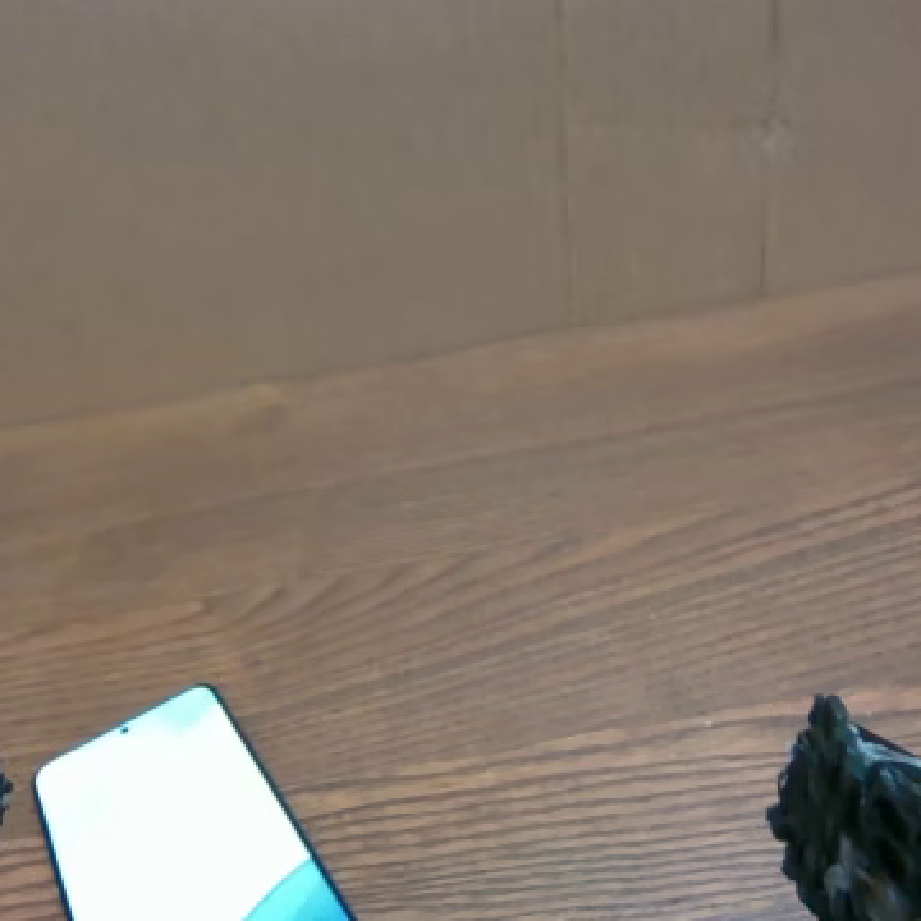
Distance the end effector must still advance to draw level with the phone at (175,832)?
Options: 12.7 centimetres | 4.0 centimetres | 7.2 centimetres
12.7 centimetres
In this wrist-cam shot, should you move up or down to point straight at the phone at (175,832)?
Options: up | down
down
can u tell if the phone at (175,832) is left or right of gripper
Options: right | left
left
